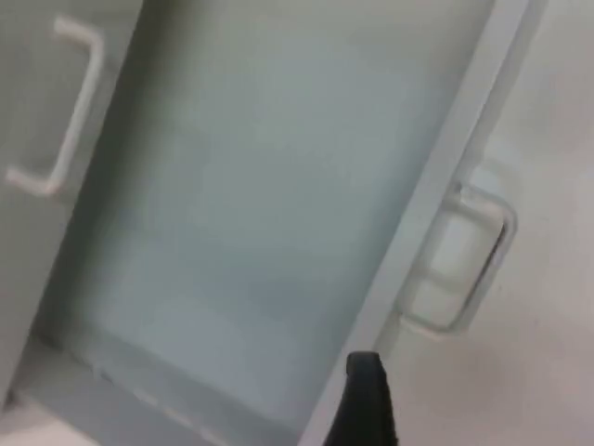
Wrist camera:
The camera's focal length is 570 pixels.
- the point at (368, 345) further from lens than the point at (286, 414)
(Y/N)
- N
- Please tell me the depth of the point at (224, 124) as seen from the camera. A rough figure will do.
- Around 33 centimetres
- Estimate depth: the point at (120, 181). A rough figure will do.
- Around 35 centimetres
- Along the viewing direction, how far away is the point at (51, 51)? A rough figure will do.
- Around 23 centimetres
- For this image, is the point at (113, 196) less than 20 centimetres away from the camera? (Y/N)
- N
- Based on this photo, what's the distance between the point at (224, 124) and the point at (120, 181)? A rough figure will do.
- Around 7 centimetres
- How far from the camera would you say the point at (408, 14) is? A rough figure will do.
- Around 31 centimetres
